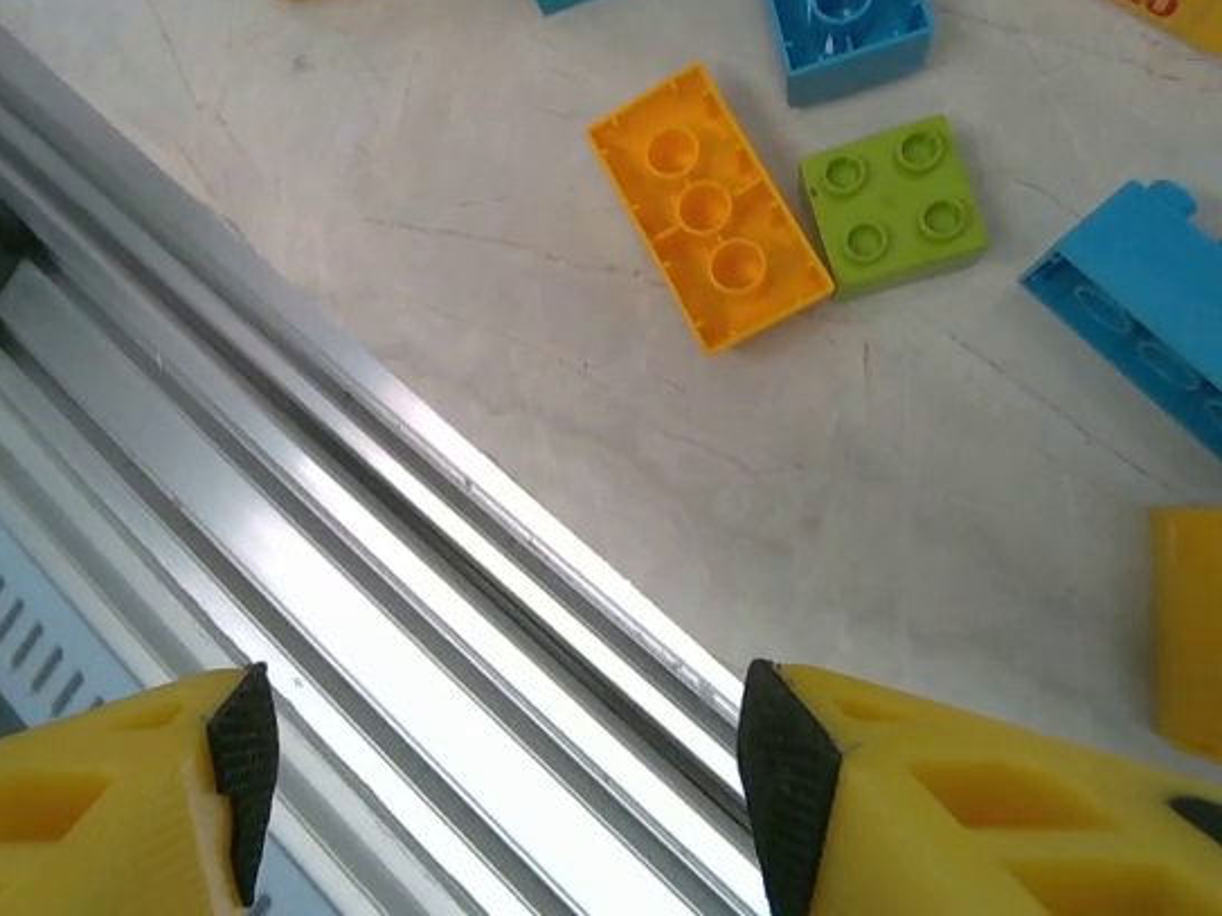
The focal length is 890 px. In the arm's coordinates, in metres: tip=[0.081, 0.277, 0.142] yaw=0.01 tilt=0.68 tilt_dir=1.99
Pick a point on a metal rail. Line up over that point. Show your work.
Metal rail: pixel (219, 478)
Spot straight below the gripper: (671, 601)
Offset right in the image ≈ -0.133 m
Offset up in the image ≈ 0.033 m
Image right, in the arm's axes = (cos(yaw), sin(yaw)) = (cos(0.01), sin(0.01)) = (1.000, 0.010)
Image up, in the arm's axes = (-sin(yaw), cos(yaw)) = (-0.010, 1.000)
Move = offset right × image right + offset up × image up = -0.133 × (1.000, 0.010) + 0.033 × (-0.010, 1.000) = (-0.133, 0.032) m
New position = tip + move = (0.081, 0.277) + (-0.133, 0.032) = (-0.052, 0.309) m
Distance to move = √((-0.133)² + 0.032²) = 0.137 m
Lined up before the move (within 0.02 m)? 0.137 ≥ 0.02, so no
